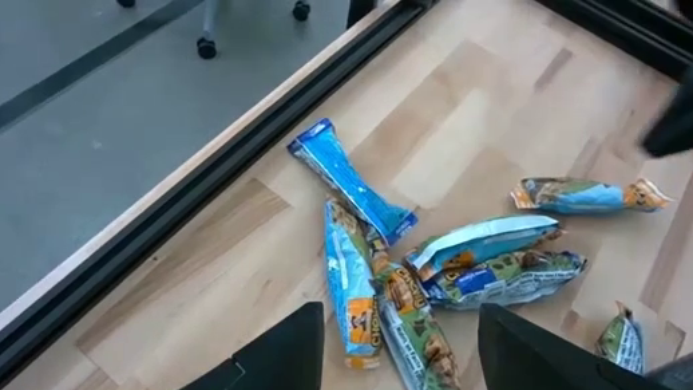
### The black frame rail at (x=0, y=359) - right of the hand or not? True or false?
false

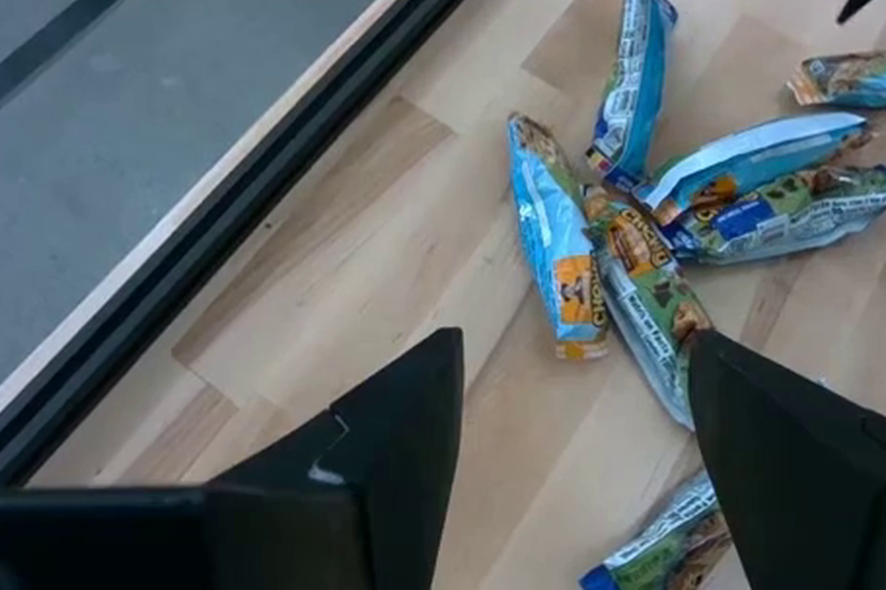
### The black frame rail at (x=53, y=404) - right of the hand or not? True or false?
false

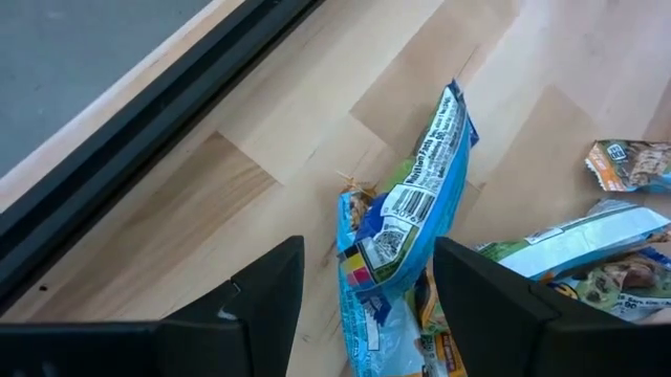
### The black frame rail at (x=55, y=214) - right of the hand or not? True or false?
false

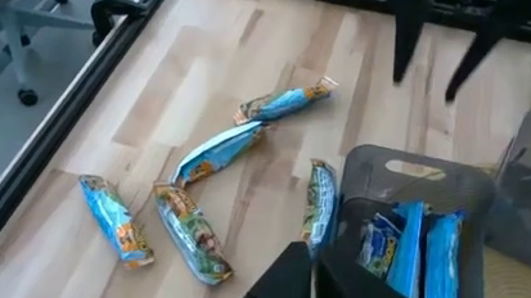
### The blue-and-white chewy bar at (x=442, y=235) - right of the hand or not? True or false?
true

